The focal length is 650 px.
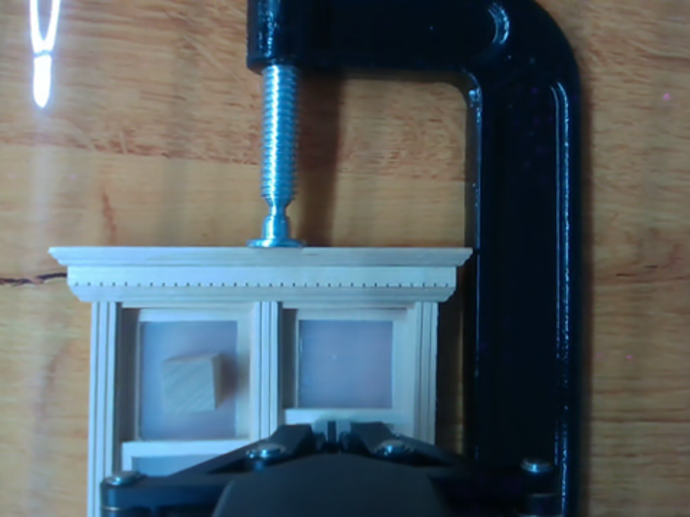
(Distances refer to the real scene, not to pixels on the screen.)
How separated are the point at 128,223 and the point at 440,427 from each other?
0.513 ft

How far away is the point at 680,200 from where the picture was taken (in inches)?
10.93

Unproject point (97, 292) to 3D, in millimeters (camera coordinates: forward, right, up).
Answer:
(253, -96, -13)

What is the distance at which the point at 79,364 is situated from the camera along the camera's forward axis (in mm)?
270

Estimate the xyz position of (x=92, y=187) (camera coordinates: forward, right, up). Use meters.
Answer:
(0.270, -0.105, 0.030)

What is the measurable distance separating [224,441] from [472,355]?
0.351 ft

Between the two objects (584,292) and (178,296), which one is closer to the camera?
(178,296)

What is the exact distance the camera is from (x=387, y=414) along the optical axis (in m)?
0.270

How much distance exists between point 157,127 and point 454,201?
12.9cm

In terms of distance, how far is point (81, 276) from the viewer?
9.86 inches

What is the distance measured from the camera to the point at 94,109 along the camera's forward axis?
0.885 ft

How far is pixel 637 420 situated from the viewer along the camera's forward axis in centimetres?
27.7

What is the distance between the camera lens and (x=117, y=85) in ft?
0.886

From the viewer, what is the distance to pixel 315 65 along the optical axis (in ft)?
0.824

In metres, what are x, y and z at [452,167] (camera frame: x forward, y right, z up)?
(0.276, 0.046, 0.039)

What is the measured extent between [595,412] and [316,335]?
12.2 cm

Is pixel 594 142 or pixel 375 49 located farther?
pixel 594 142

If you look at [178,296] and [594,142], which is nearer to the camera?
[178,296]

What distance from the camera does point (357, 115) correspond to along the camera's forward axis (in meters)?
0.274

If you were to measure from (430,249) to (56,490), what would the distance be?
18.3 cm

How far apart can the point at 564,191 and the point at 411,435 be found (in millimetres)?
117
